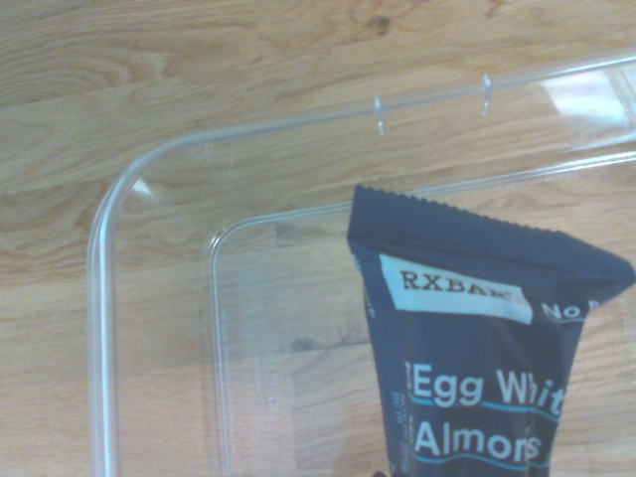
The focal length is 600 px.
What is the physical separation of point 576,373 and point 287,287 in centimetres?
13.5

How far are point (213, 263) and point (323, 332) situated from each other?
0.07 metres

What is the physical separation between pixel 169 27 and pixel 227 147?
0.08 metres

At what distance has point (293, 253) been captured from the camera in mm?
295

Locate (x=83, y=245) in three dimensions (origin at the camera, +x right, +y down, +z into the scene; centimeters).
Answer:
(-12.1, 0.7, 31.3)

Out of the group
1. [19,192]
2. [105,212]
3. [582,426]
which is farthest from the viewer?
[19,192]

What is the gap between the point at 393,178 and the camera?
295 millimetres

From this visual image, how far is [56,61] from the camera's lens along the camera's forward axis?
339 mm

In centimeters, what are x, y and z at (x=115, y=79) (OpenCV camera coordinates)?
(-11.1, -8.3, 33.0)

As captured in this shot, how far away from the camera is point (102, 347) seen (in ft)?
0.73

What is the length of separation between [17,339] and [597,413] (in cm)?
27.7

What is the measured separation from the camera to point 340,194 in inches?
11.71

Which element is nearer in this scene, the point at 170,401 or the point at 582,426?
the point at 582,426

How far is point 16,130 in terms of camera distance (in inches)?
13.10

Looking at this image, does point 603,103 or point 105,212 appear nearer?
point 105,212

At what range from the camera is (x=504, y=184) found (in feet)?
0.94

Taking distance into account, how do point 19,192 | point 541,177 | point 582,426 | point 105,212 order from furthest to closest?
point 19,192 → point 541,177 → point 582,426 → point 105,212

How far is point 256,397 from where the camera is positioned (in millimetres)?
283

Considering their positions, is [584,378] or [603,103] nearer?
[584,378]

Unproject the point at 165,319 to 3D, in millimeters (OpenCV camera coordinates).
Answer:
(-76, 43, 299)

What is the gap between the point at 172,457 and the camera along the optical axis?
285 millimetres

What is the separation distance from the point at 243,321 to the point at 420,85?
0.15 m

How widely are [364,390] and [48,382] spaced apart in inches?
6.18
